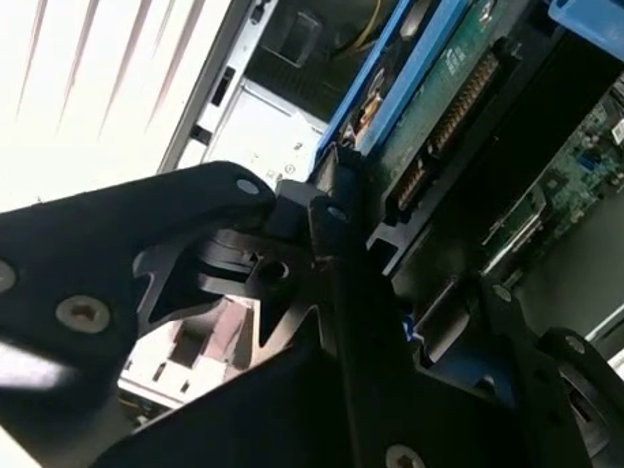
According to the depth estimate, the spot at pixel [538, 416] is 0.081 m from the camera.
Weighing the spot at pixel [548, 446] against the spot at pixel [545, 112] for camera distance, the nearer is the spot at pixel [548, 446].
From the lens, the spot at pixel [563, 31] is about 0.099 m away.
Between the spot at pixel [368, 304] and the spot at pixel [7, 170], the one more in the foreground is the spot at pixel [368, 304].
